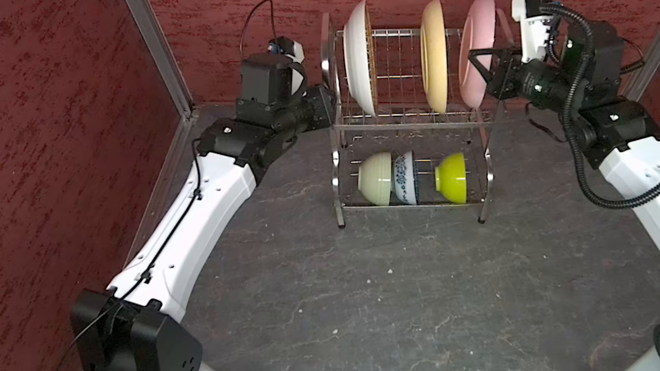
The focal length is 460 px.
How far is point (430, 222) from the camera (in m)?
1.015
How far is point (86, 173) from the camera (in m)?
0.864
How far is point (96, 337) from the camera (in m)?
0.418
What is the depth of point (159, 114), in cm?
115.3
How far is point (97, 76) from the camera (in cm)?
90.0
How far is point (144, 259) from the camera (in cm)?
45.0
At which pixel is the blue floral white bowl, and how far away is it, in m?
(405, 182), 0.915 m
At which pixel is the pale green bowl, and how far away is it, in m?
(375, 170), 0.918 m
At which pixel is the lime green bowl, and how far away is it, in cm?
(451, 171), 95.1 cm
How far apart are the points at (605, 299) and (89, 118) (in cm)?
105.6
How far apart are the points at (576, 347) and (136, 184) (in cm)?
97.9
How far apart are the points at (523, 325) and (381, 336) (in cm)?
27.1
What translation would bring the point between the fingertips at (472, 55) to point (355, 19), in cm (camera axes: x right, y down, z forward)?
-18.7, -6.0, 1.2
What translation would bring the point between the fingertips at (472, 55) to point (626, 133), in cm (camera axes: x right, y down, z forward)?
14.0, 13.1, -20.1
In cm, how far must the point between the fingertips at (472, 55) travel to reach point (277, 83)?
31.6
